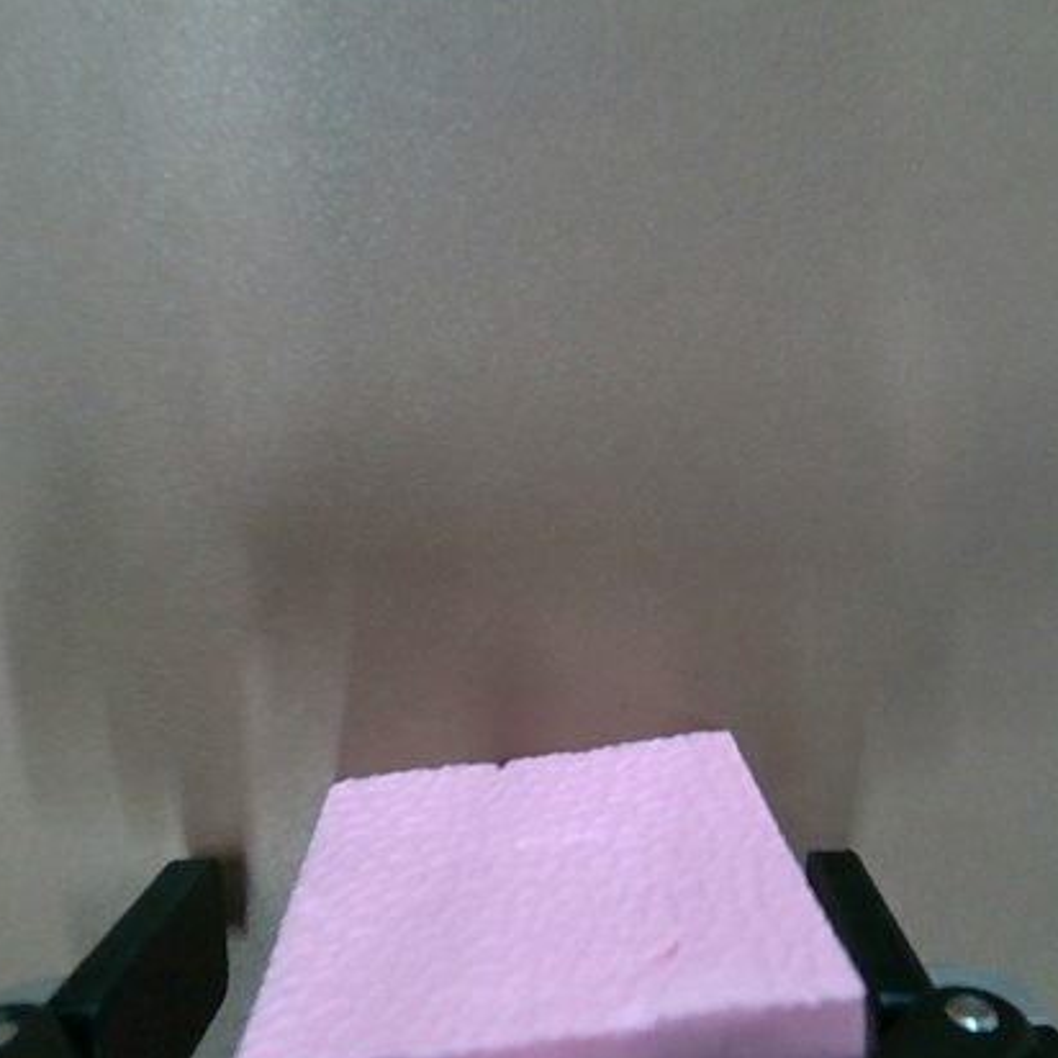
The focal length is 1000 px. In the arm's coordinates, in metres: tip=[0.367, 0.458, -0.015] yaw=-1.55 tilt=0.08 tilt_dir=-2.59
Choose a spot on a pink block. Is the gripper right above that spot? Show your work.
Pink block: at (561, 936)
Where the gripper would land: (515, 871)
Error right in the picture: about 0.006 m
Error up in the picture: about 0.023 m, after correcting for the viewing angle (in raw pixels, the point is below the landing spot)
Picture right, in the arm's axes = (cos(yaw), sin(yaw)) = (cos(-1.55), sin(-1.55)) = (0.021, -1.000)
Picture up, in the arm's axes = (-sin(yaw), cos(yaw)) = (1.000, 0.021)
Move = error right * picture right + error up * picture up = 0.006 * (0.021, -1.000) + 0.023 * (1.000, 0.021) = (0.023, -0.006) m
Goal = tip + move = (0.367, 0.458) + (0.023, -0.006) = (0.390, 0.452) m
Distance to move = sqrt(0.023^2 + (-0.006)^2) = 0.024 m
Lined up (within 0.02 m)? 0.024 >= 0.02, so no
